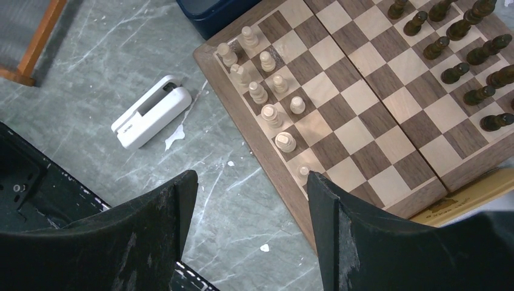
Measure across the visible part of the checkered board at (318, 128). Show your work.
True size ≈ 12.1 cm
Opposite edges: (280, 158), (371, 90)
Size in the image = sqrt((371 - 280)^2 + (158 - 90)^2) = 114 px
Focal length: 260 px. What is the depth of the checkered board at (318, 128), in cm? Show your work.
Distance = focal length * true size / size in the image = 260 * 12.1 / 114 = 27.6 cm
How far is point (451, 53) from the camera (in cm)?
26.9
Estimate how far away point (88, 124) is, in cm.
36.3
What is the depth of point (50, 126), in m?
0.374
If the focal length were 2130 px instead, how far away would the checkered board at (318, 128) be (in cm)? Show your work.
Distance = focal length * true size / size in the image = 2130 * 12.1 / 114 = 226.1 cm
